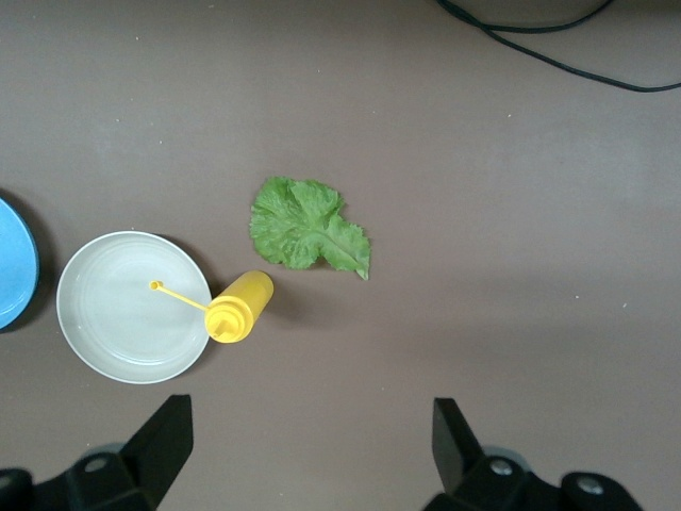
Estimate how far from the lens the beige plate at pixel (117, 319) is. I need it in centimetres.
54.0 centimetres.
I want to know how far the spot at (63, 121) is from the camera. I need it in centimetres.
50.7 centimetres.
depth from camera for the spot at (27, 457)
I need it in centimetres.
58.1 centimetres.
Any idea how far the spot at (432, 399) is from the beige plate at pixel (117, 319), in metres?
0.434 metres.
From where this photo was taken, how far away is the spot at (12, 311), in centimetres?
52.0 centimetres.
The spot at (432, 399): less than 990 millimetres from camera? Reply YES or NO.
YES.
